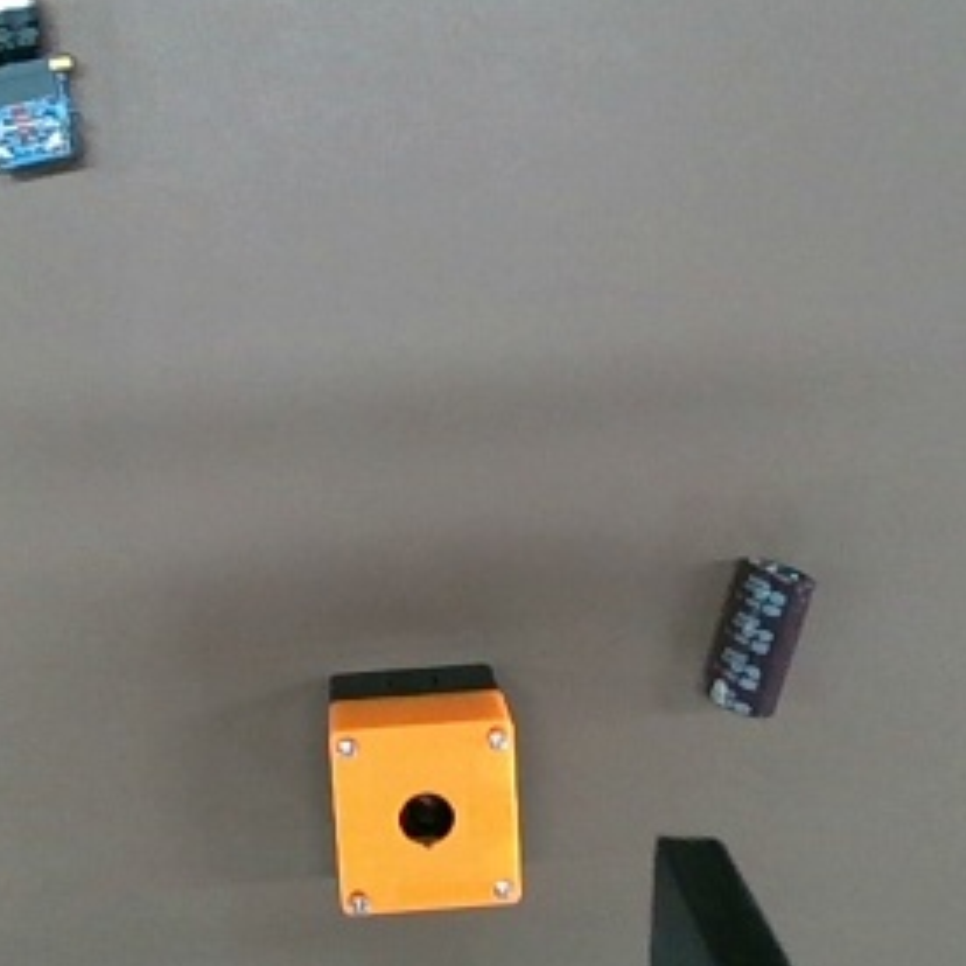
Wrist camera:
### Range to the orange box at column 425, row 750?
(a) 534 mm (b) 2322 mm (c) 4839 mm (d) 1114 mm
(a) 534 mm

### How much jaw opening does the orange box at column 425, row 750 require?
(a) 74 mm (b) 47 mm
(a) 74 mm

